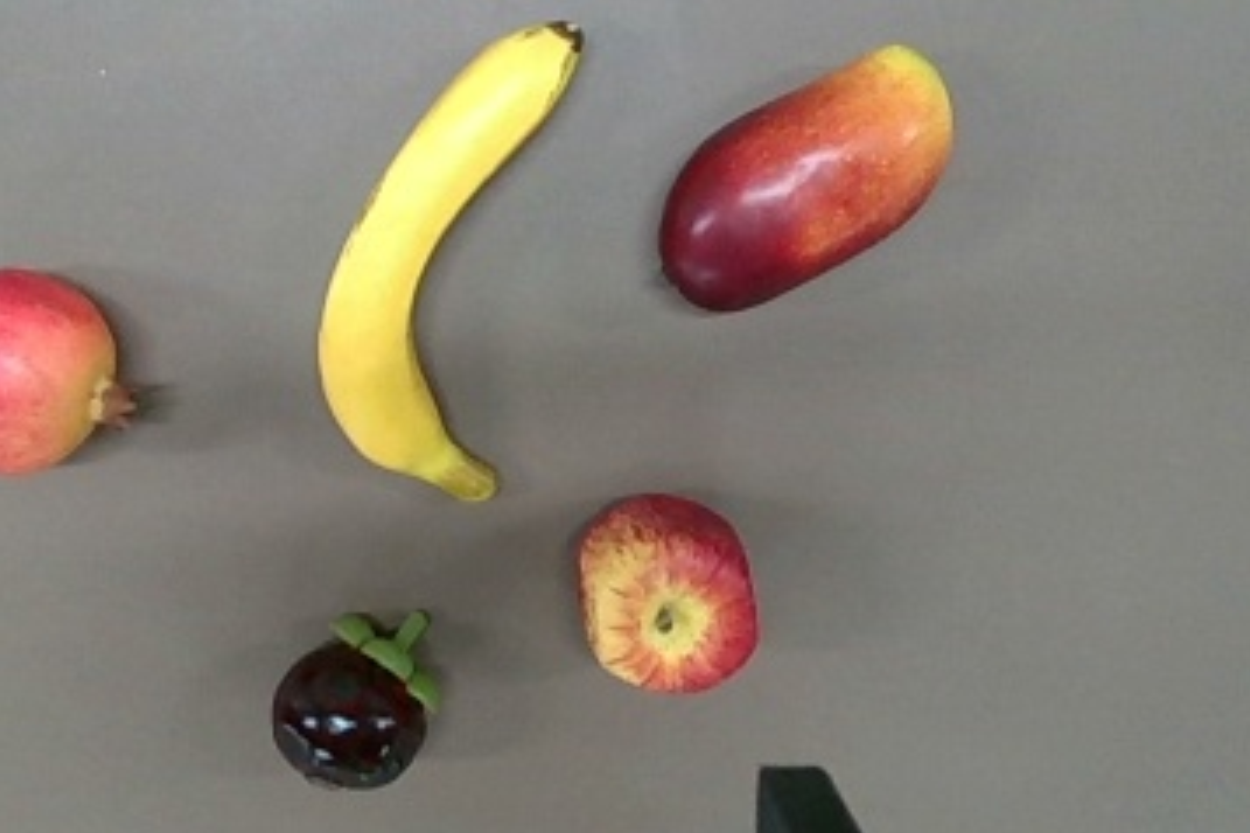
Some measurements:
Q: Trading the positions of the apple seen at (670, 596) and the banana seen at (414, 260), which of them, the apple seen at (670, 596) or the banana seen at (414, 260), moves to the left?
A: the apple
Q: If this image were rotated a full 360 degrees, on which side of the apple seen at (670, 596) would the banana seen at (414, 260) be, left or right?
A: left
